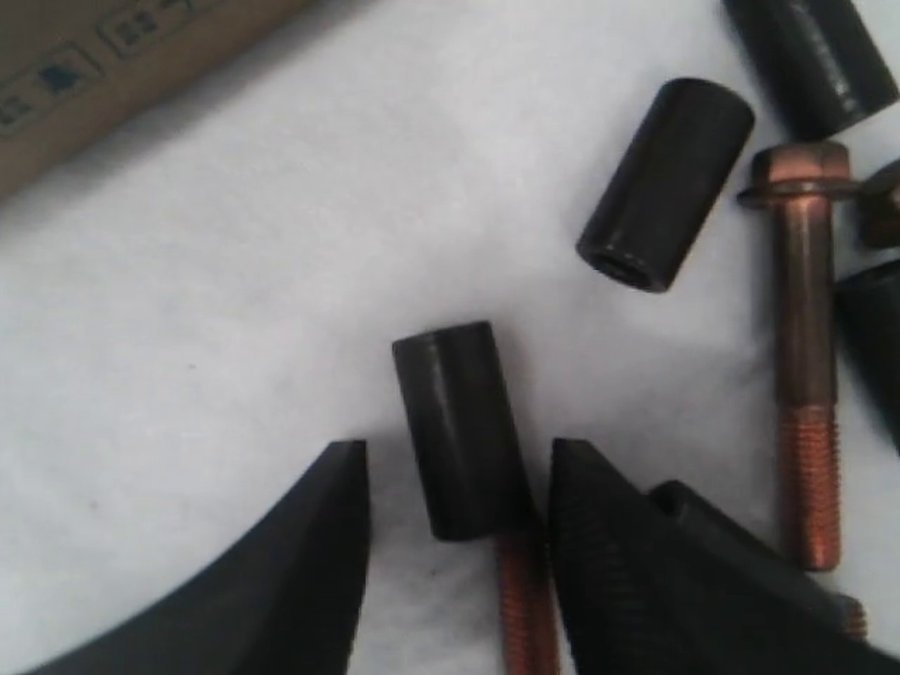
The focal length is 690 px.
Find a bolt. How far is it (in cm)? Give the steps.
Position in the image: (802, 179)
Edge pixels: (785, 501), (801, 144)
Size in the image = sqrt((801 - 785)^2 + (501 - 144)^2) = 357 px
Actual size ≈ 5.9 cm
Depth = focal length * actual size / size in the image = 690 * 5.9 / 357 = 11.4 cm
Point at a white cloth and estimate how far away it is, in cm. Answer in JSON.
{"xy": [391, 175], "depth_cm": 12.1}
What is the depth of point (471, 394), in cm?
10.8
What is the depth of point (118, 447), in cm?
11.6
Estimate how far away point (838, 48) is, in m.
0.112
